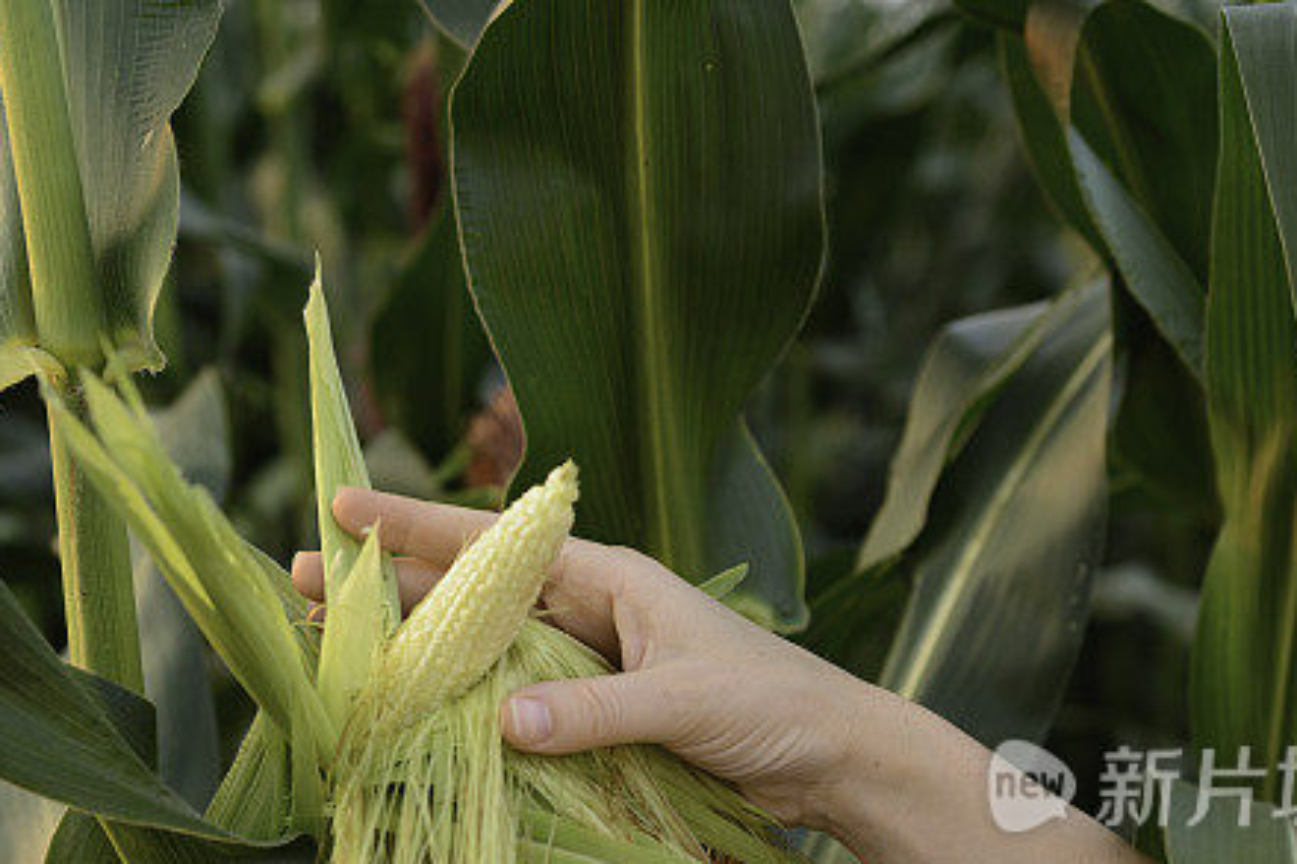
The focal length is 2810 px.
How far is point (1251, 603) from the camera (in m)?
1.189
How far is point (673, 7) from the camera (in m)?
1.078
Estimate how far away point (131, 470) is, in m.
0.882
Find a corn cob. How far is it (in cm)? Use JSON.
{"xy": [476, 605], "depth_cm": 91.9}
